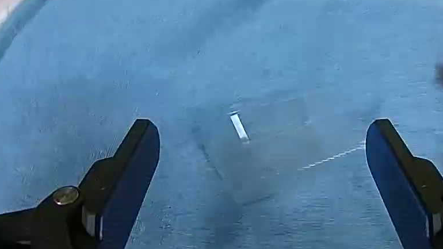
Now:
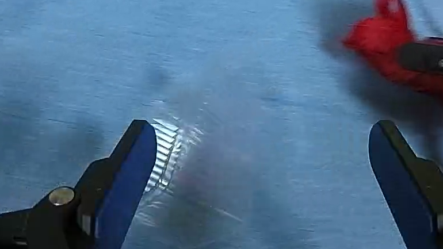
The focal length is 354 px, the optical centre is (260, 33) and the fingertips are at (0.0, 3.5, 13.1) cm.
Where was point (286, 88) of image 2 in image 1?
[400, 119]
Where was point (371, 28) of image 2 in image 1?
out of view
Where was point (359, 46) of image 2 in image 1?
out of view
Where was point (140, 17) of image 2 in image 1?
[285, 56]
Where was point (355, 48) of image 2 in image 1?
out of view
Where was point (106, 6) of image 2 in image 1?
[257, 45]
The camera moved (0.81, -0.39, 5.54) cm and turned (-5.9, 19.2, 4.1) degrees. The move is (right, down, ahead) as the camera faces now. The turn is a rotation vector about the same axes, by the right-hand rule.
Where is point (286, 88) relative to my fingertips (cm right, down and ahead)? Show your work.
Same point in image 1: (400, 119)
Lens distortion: too large to triangulate
Depth by eye ≈ 21.5 cm
Right of the camera = (x - centre x) * depth / focal length = (286 - 260) * 21.5 / 354 = 1.6 cm
Down from the camera = (y - centre y) * depth / focal length = (88 - 33) * 21.5 / 354 = 3.3 cm
Offset = (right, down, depth) - fingertips = (1.6, 3.3, 21.5) - (0.0, 3.5, 13.1) = (1.6, -0.2, 8.4) cm
Would the fingertips close on that exact spot? no
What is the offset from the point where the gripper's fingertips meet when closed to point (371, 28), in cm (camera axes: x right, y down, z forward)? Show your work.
Same point in image 1: out of view, so can't triangulate
Depth by eye ≈ 23.5 cm
Right of the camera ≈ 7.7 cm
Down from the camera ≈ -0.3 cm
Offset = (right, down, depth) - fingertips = (7.7, -0.3, 23.5) - (0.0, 3.5, 13.1) = (7.7, -3.8, 10.4) cm
Would the fingertips close on that exact spot? no
